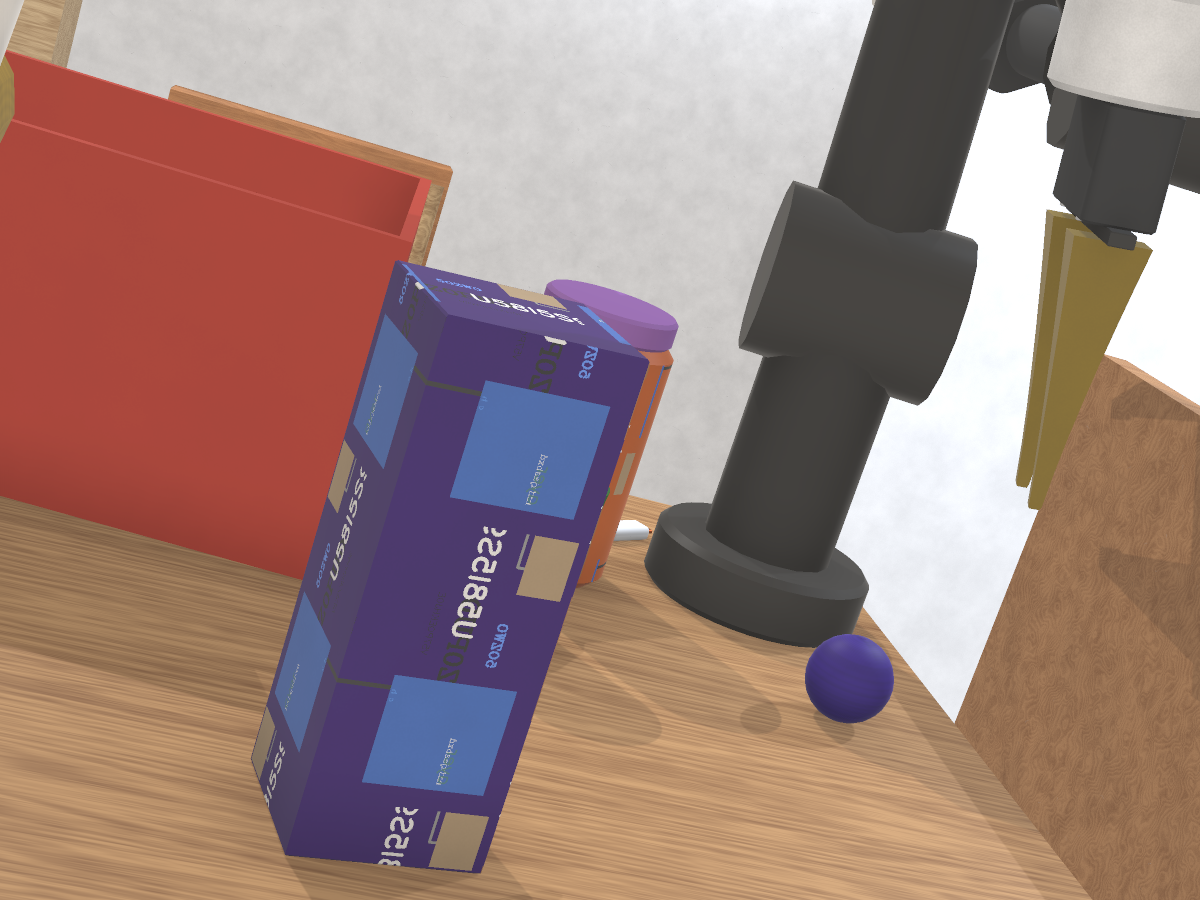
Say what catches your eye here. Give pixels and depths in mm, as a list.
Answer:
- box (442, 570): 635 mm

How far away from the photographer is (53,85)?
1.022 metres

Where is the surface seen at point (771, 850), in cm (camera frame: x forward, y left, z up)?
(77.9, -7.0, -16.4)

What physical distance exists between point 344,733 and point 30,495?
30.7 centimetres

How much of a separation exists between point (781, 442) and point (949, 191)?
0.162 meters

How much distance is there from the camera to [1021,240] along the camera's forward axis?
2147 mm

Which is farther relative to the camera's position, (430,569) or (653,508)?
(653,508)

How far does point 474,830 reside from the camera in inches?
26.62

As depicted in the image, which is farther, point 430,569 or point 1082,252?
point 1082,252

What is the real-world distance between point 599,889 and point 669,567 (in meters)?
0.355

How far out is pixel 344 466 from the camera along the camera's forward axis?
26.47 inches

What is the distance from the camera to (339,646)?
641 millimetres

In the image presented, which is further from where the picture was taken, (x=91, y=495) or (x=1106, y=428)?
(x=1106, y=428)

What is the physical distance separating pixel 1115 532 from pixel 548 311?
629 mm

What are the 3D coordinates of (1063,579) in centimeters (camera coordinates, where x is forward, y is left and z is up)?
(122.7, -29.9, -8.3)

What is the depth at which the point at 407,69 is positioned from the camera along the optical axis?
4.087 metres

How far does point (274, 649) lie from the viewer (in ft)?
2.673

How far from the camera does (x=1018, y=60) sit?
1.119 meters
